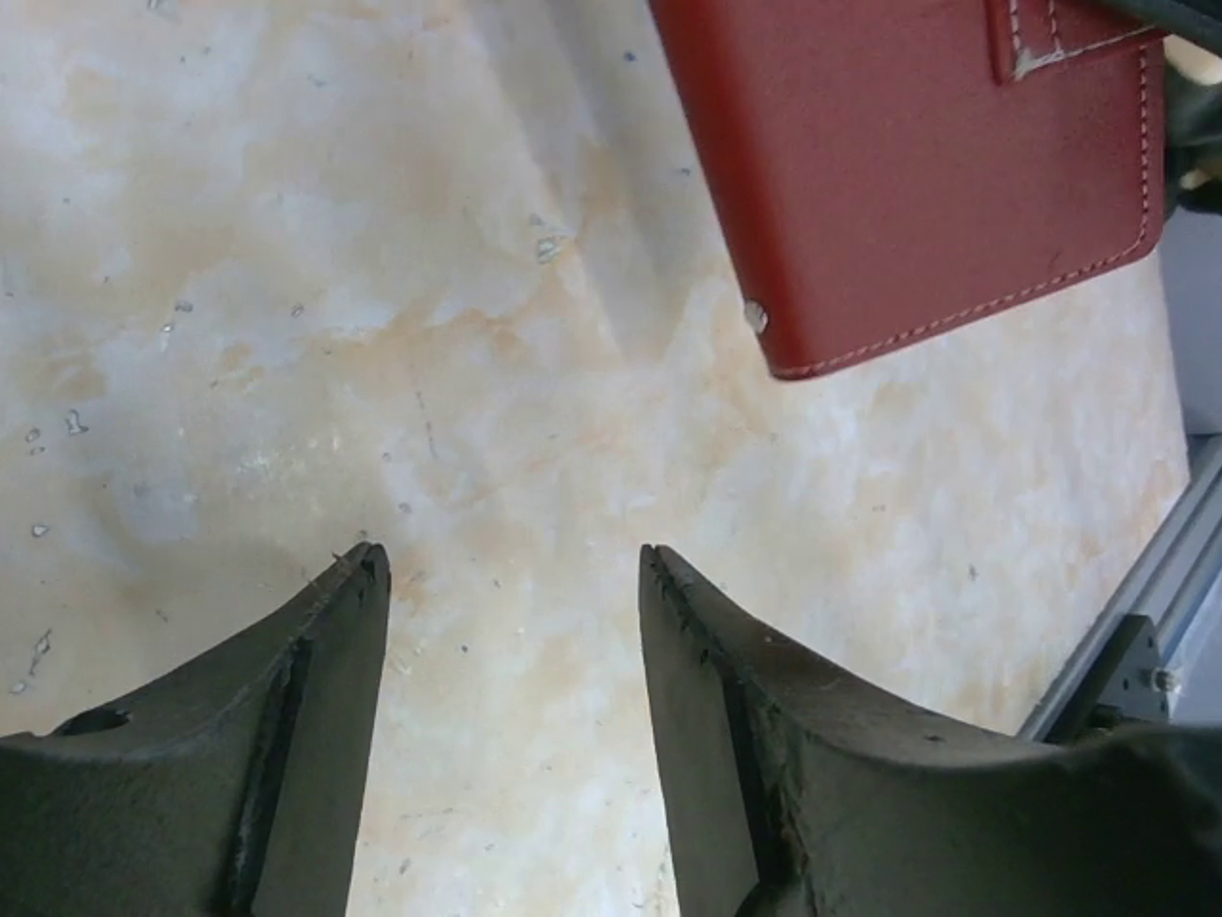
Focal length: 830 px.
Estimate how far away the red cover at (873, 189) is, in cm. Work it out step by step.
True span: about 8.6 cm
Edges: (711, 189), (1161, 189)
Span in the image = 1161 - 711 = 450 px
Depth = focal length * true span / span in the image = 830 * 8.6 / 450 = 15.9 cm
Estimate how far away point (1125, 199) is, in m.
0.157
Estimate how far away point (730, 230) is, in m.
0.168
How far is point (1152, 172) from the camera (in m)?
0.155
